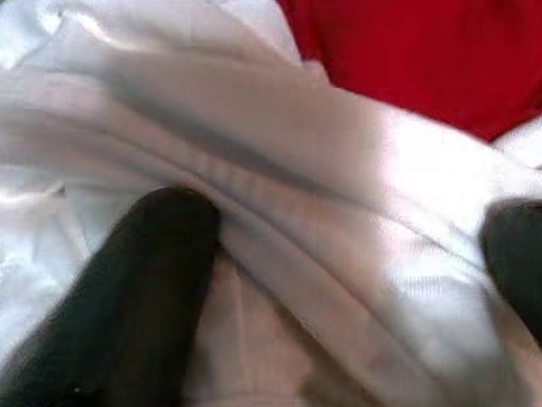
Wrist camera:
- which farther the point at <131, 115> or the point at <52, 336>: The point at <131, 115>.
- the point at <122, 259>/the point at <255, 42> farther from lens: The point at <255, 42>.
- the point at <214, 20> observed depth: 11 cm.
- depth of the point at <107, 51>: 11 cm.
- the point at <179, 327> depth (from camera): 8 cm.
